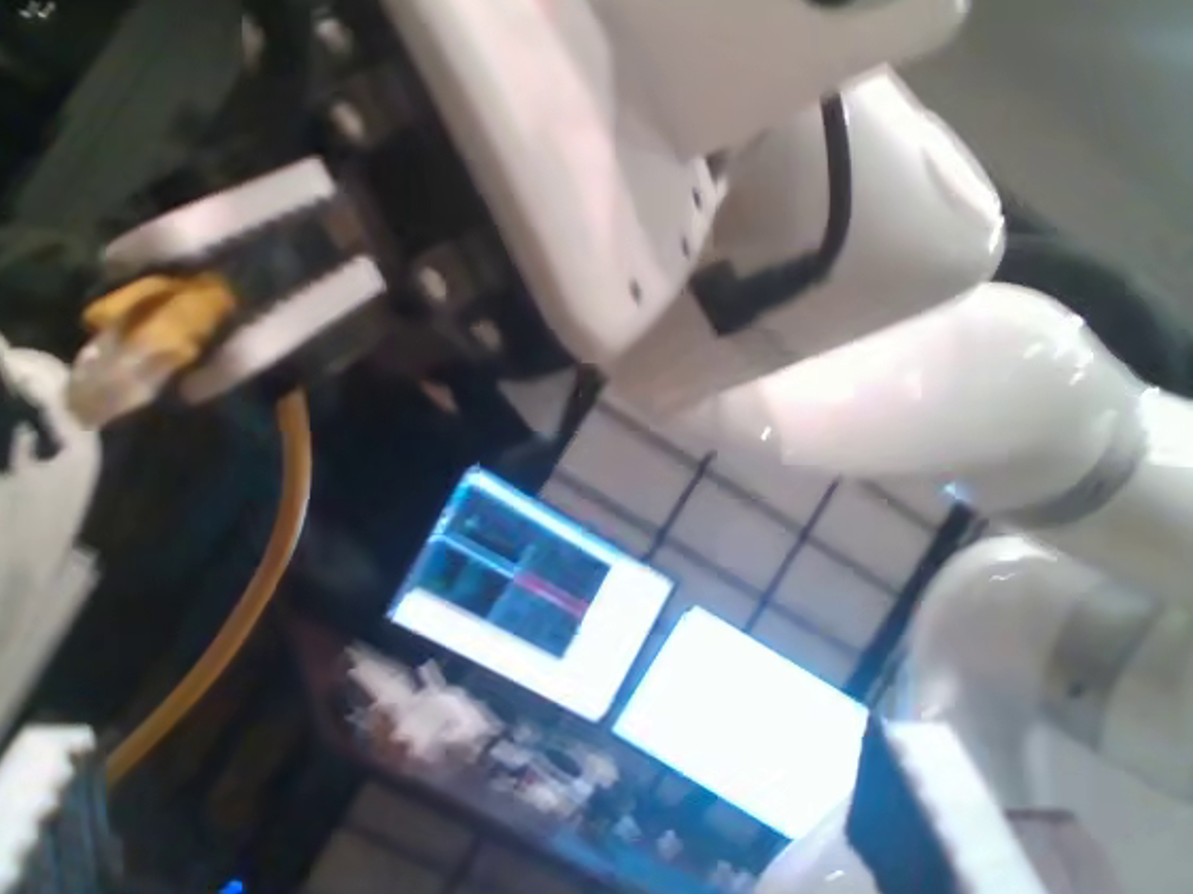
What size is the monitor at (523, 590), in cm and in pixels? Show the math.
Actual size ≈ 44.3 cm
Edge pixels: (428, 540), (638, 651)
Size in pixels = √((638 - 428)² + (651 - 540)²) = 238 px
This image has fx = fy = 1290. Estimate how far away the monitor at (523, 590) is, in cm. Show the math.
Distance from the camera = focal length × actual size / size in pixels = 1290 × 44.3 / 238 = 240.1 cm
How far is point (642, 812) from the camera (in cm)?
235.6
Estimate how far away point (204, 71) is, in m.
3.342
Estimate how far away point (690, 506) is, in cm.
254.0
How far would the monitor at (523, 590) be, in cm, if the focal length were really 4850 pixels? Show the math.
Distance from the camera = focal length × actual size / size in pixels = 4850 × 44.3 / 238 = 902.8 cm
